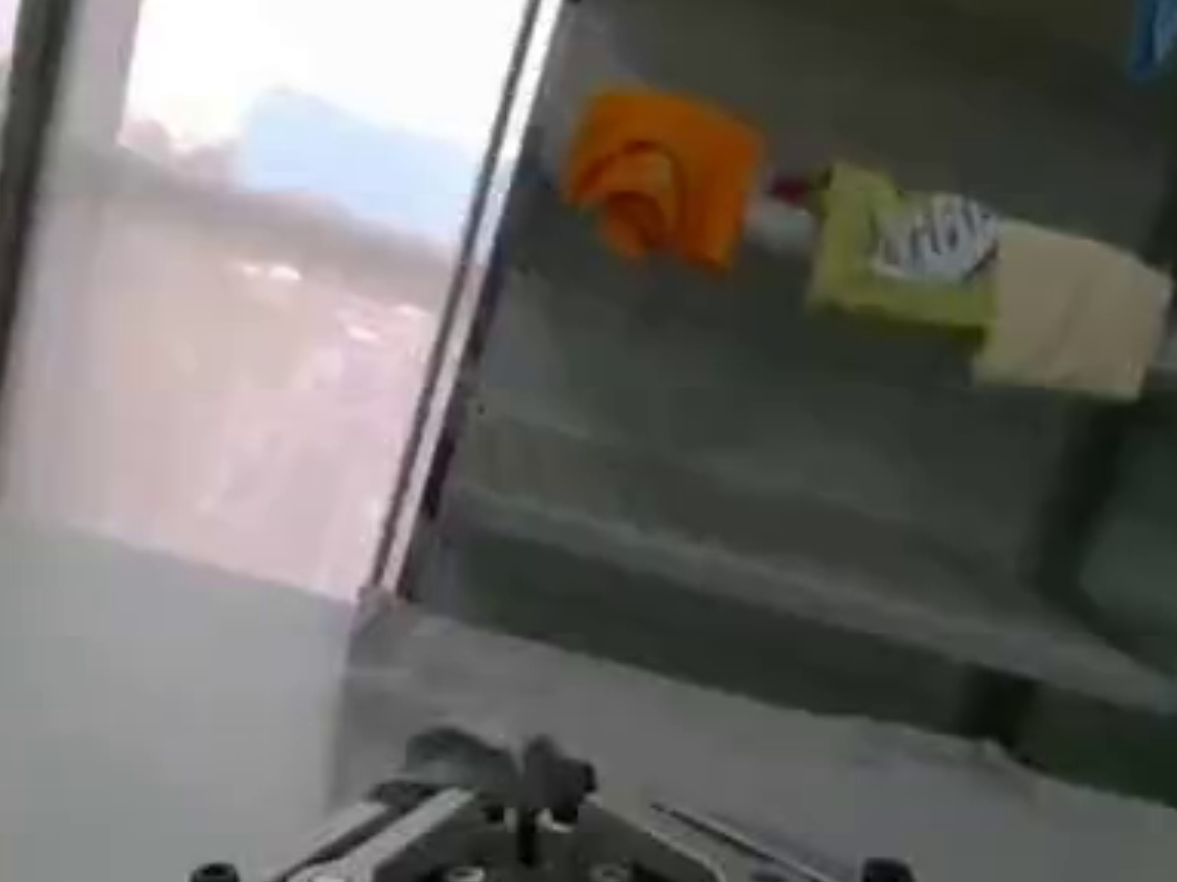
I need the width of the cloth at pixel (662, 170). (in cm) approximately 17.5 cm
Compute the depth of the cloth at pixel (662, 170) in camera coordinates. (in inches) approximately 38.2 in
